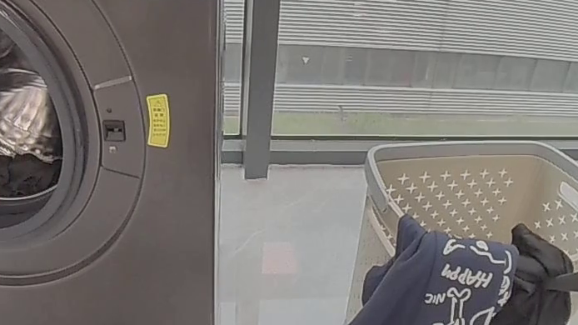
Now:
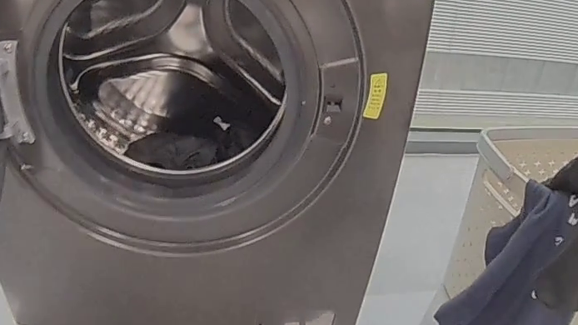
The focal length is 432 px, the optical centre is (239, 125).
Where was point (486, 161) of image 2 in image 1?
[372, 191]
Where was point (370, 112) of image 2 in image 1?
[156, 139]
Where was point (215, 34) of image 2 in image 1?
hidden
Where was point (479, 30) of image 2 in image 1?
[418, 29]
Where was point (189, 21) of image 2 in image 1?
hidden
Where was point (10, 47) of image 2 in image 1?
out of view
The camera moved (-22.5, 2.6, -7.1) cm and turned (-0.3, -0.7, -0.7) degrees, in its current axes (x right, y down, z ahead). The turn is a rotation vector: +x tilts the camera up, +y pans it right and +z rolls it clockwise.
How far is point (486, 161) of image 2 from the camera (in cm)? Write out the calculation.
In image 1: (372, 191)
Lens distortion: too large to triangulate
Depth: about 65.8 cm
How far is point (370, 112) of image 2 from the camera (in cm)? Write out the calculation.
In image 1: (156, 139)
Lens distortion: small
Corrected for the turn = (156, 139) rotated by (0.3, 0.7, 0.7) degrees = (161, 136)
Shift in x = 161 - 370 = -209 px
Pixels from centre = 161 - 239 = -78 px
Depth = (focal length * move right - pixels from centre * move ahead) / shift = (432 * (-22.5) - (-78) * (-7.1)) / (-209) = (-9720 - 553.8) / (-209) = -10273.8 / (-209) = 49.2 cm
